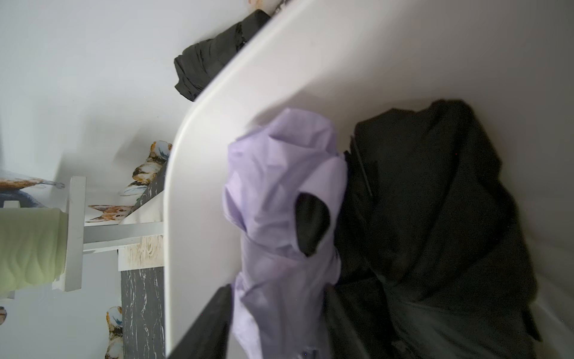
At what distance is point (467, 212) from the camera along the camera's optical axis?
0.261 ft

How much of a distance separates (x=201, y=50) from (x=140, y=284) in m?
0.588

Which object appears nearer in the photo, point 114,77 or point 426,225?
point 426,225

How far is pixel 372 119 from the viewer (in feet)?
0.342

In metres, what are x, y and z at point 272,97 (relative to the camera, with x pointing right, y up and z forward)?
(-0.003, 0.038, 0.096)

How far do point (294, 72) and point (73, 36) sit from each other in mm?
348

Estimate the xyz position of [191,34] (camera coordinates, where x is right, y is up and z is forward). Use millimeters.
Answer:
(-128, 203, 297)

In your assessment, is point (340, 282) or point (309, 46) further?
point (340, 282)

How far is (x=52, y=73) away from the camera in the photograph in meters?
0.286

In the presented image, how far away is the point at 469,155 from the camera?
0.263ft

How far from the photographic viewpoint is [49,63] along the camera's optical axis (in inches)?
10.82

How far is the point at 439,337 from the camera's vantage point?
0.094m

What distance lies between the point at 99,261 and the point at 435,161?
3.239ft

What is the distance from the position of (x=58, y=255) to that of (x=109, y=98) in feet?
0.779

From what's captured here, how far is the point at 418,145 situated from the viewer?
87 mm

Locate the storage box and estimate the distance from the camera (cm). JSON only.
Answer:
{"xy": [280, 71], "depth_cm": 8.3}

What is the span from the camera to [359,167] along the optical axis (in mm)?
106

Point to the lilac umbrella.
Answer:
[280, 186]

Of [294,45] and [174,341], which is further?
[174,341]
